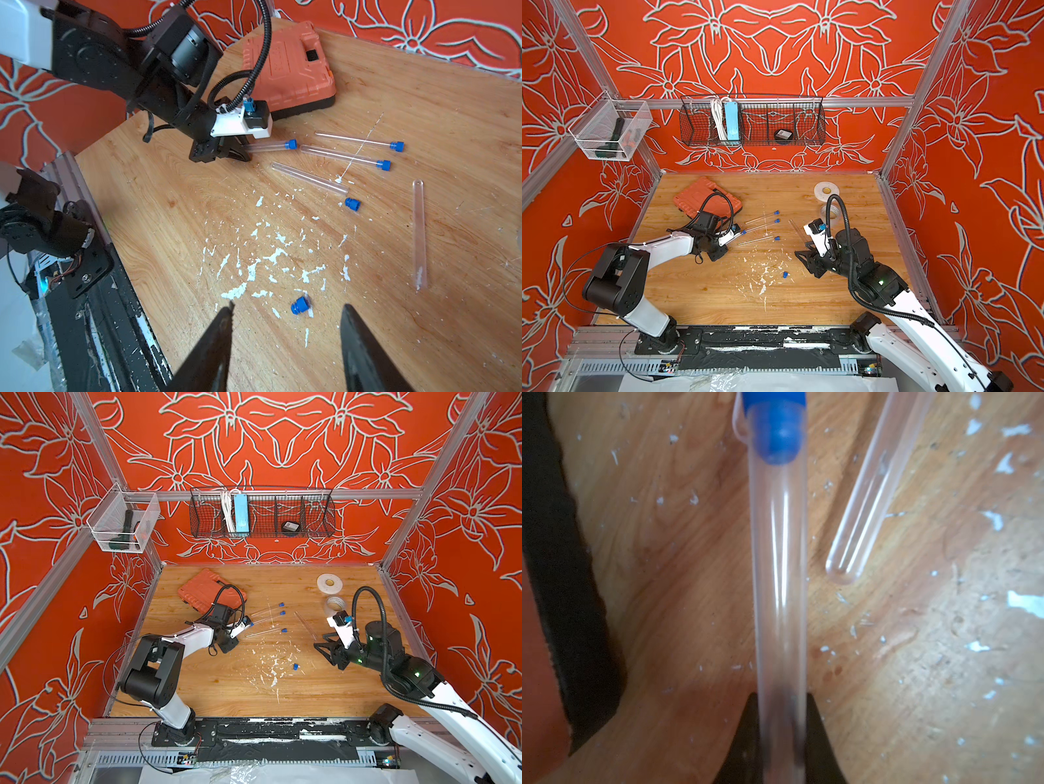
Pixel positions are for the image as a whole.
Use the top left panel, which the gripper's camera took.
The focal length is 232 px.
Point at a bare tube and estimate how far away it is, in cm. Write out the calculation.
Pixel: (419, 235)
Edges: (417, 179), (420, 288)
Size in pixels = sqrt((420 - 417)^2 + (288 - 179)^2) = 109 px
Real size: about 15.2 cm
Depth = focal length * real size / size in pixels = 232 * 15.2 / 109 = 32.4 cm
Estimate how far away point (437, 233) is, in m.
0.32
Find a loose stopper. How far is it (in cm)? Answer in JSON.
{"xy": [352, 203], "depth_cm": 35.4}
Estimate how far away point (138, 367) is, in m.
0.30
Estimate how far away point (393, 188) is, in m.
0.37
